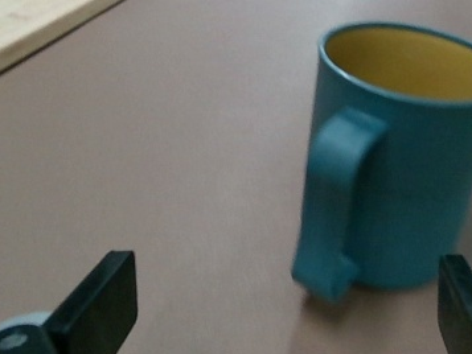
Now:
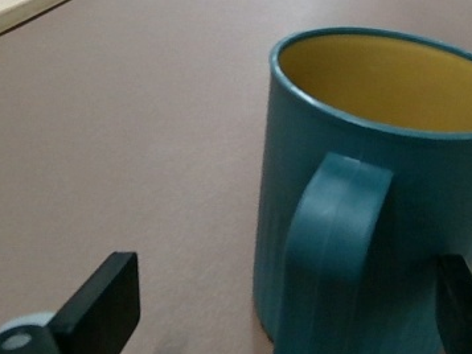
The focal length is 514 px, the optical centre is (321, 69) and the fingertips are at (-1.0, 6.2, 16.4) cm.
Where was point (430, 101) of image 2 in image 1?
[439, 79]
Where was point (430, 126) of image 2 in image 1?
[431, 96]
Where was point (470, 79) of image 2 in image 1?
[470, 64]
